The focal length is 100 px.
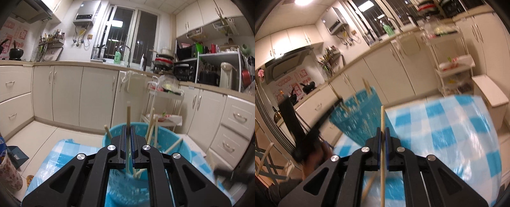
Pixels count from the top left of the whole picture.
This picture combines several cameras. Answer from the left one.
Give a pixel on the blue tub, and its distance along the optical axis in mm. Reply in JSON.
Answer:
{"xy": [176, 137], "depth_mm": 154}

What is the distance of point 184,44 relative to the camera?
4.082 feet

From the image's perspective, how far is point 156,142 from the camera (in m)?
0.174

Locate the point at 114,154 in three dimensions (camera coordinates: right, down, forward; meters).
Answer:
(-0.010, 0.043, 0.075)

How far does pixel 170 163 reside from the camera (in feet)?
0.208

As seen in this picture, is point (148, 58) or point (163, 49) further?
point (148, 58)

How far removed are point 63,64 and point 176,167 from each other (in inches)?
45.50

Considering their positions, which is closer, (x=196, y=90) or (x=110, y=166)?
(x=110, y=166)

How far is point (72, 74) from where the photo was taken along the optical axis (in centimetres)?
88.1

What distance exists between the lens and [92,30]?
121.8cm

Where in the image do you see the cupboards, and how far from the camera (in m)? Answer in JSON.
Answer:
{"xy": [67, 94], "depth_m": 0.921}

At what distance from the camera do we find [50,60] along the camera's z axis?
3.600 ft

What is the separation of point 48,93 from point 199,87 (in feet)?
5.331

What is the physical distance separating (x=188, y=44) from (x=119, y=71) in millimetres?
1308

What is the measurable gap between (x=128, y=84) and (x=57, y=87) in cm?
78.0

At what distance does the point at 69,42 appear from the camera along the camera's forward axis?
1.200 meters

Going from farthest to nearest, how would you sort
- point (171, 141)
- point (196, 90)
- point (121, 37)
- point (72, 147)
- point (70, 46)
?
1. point (121, 37)
2. point (70, 46)
3. point (196, 90)
4. point (72, 147)
5. point (171, 141)

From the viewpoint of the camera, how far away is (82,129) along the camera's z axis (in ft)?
3.463

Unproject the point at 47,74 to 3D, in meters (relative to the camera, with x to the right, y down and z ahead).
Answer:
(-0.916, -0.332, 0.816)
